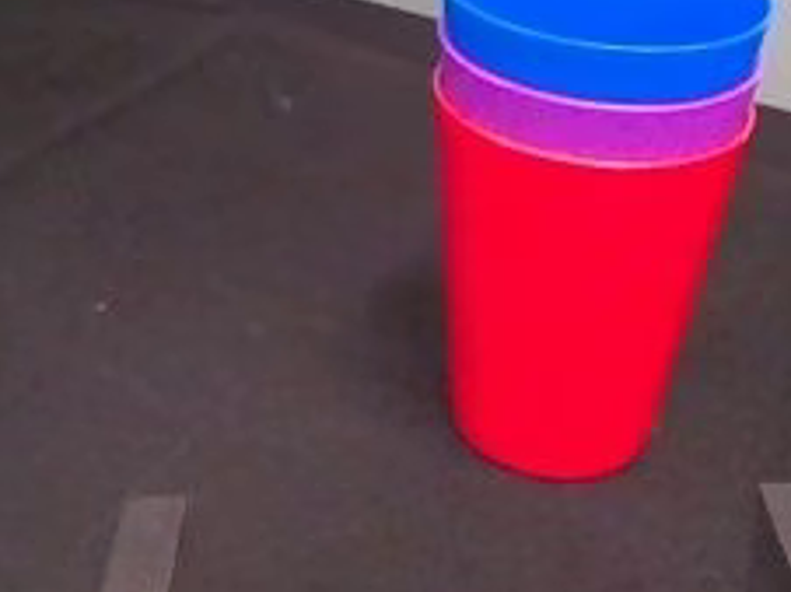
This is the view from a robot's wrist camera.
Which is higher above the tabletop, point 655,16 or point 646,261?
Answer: point 655,16
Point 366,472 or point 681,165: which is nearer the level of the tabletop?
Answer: point 366,472
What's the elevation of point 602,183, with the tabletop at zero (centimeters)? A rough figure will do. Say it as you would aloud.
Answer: eight centimetres
